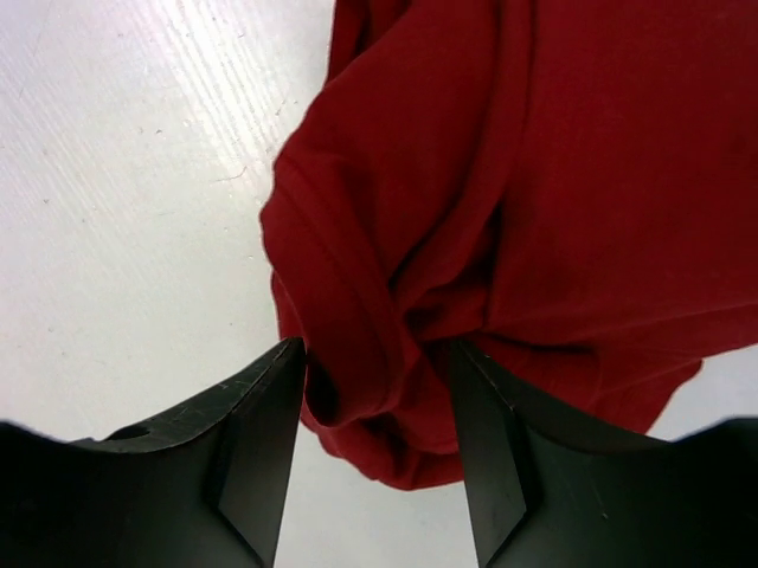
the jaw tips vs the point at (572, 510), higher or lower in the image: Higher.
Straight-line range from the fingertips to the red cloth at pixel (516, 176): 74 millimeters.
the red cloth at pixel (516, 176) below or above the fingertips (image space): Above.
